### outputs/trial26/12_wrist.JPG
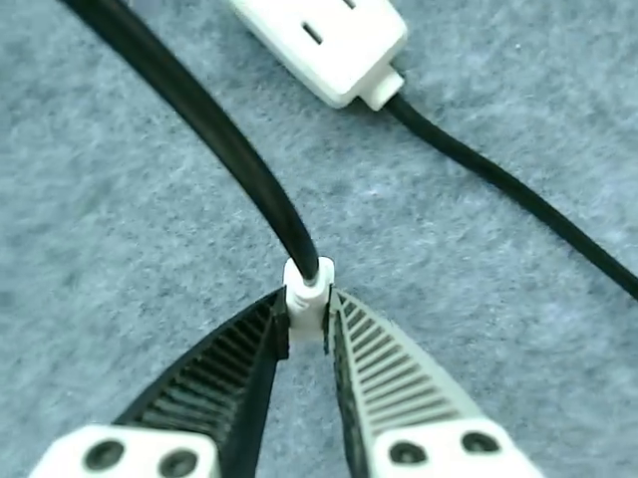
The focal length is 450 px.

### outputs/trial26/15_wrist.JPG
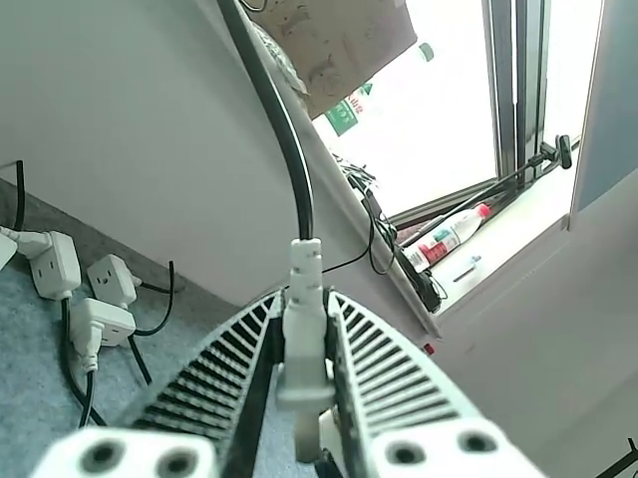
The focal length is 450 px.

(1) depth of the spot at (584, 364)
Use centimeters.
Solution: 226.3
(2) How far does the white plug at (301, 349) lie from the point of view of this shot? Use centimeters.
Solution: 11.7
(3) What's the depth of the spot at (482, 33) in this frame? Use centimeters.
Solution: 104.3
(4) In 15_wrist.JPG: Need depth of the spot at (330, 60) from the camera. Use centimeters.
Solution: 54.7
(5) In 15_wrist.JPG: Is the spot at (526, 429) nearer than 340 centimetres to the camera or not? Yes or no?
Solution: yes
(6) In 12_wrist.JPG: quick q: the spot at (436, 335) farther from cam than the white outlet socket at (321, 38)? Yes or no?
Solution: yes
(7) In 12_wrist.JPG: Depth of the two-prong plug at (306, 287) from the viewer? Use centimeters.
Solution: 12.0
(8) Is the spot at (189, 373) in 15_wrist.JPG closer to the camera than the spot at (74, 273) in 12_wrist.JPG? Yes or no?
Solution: yes
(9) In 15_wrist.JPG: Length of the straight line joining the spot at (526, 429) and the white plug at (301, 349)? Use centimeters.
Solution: 276.1
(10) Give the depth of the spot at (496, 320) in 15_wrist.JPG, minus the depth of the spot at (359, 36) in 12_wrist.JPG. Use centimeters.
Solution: 171.6
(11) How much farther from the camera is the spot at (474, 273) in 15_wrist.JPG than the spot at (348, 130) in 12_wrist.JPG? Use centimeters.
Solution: 144.6
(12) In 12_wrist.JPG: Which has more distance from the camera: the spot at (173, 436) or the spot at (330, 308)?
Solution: spot at (330, 308)
